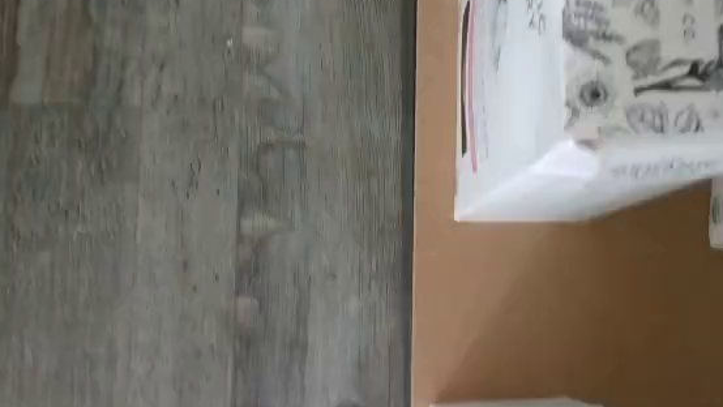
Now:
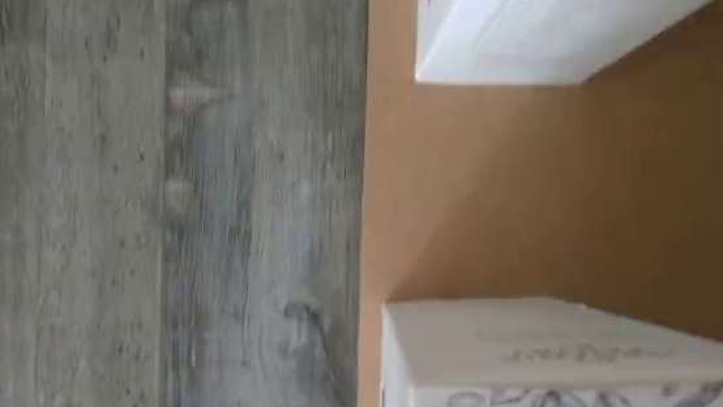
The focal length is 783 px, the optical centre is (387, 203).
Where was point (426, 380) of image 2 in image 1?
out of view
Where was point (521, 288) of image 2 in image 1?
[545, 391]
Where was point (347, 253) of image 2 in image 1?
[389, 359]
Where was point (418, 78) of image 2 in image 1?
[456, 219]
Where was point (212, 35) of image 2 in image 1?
[276, 176]
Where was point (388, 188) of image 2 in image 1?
[433, 308]
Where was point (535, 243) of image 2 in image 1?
[555, 353]
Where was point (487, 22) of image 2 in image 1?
[525, 195]
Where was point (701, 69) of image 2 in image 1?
[682, 211]
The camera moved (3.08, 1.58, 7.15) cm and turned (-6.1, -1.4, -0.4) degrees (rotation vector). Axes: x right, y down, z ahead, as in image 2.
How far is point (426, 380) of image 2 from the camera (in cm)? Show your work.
Match in image 1: out of view, so can't triangulate
Depth ≈ 12.7 cm
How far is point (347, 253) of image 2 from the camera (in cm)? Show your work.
Match in image 1: (389, 359)
Lens distortion: small
With the camera's turn undone = (389, 359) rotated by (6.1, 1.4, 0.4) degrees = (407, 274)
Shift in x = 407 - 347 = 60 px
Pixels from centre = 407 - 387 = 20 px
Depth = (focal length * move right - pixels from centre * move ahead) / shift = (783 * 3.08 - 20 * 7.15) / 60 = (2411.64 - 143) / 60 = 2268.64 / 60 = 37.8 cm
